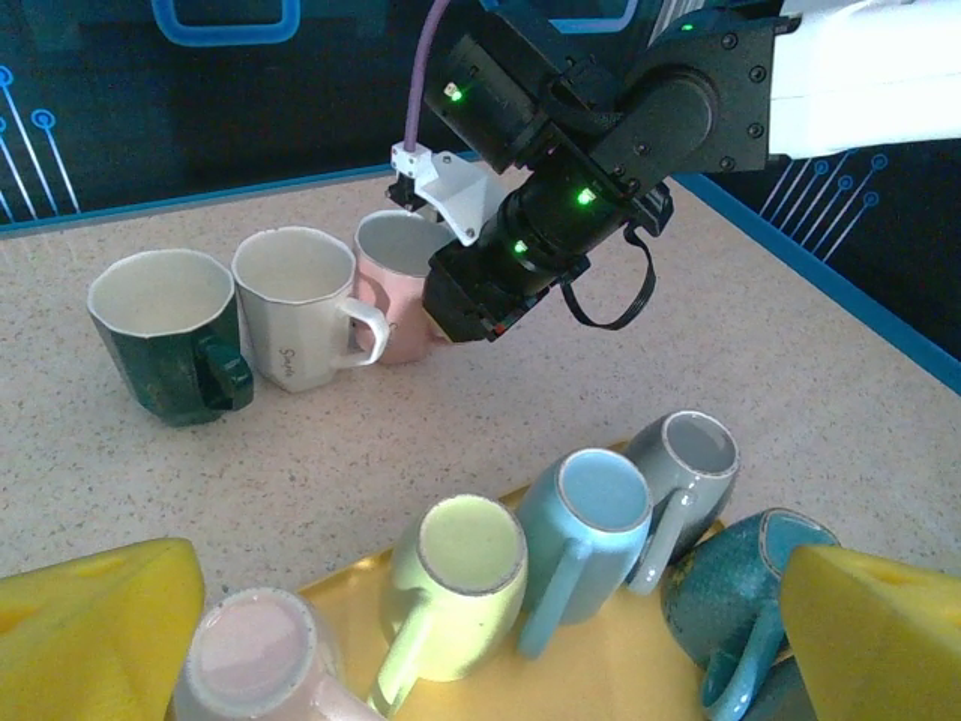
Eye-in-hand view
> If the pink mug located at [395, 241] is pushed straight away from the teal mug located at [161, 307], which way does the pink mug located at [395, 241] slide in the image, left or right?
Right.
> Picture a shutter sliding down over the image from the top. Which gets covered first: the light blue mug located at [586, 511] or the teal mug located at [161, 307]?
The teal mug.
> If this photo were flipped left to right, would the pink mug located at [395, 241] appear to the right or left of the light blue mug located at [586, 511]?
Right.
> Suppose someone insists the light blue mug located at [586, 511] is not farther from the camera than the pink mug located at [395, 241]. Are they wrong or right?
Right.
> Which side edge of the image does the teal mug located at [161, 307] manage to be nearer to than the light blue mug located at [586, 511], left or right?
Left.
